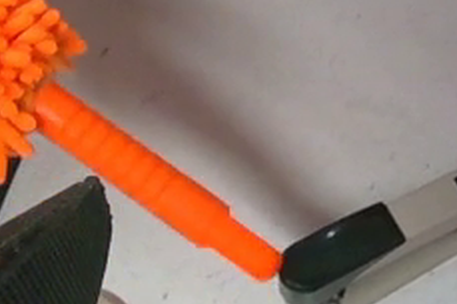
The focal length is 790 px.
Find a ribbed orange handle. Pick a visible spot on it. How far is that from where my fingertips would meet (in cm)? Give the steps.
Where the fingertips would meet: at (320, 205), depth ≈ 14.9 cm
Ribbed orange handle: at (72, 125), depth ≈ 35.3 cm
Forward = object depth - fingertip depth = 35.3 - 14.9 = 20.4 cm
Right of the fingertips ≈ -11.3 cm
Down from the fingertips ≈ -1.2 cm
Straight-line distance = sqrt(forward^2 + right^2 + down^2) = sqrt(20.4^2 + (-11.3)^2 + (-1.2)^2) = 23.4 cm
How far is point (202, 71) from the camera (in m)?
0.523
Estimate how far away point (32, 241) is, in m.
0.113
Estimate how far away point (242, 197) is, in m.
0.476
